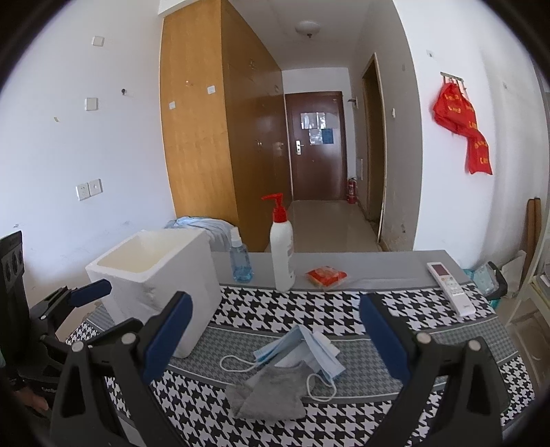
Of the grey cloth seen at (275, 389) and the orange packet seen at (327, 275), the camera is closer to the grey cloth.
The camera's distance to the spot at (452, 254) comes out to 116 cm.
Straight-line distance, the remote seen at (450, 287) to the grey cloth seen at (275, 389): 39 cm.
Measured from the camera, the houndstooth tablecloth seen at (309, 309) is 37 cm away.
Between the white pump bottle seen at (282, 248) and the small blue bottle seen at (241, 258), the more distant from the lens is the small blue bottle.
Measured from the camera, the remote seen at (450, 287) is 32 cm away.
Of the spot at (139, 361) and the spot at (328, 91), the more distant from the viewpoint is the spot at (328, 91).
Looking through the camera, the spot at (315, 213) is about 321 cm away.
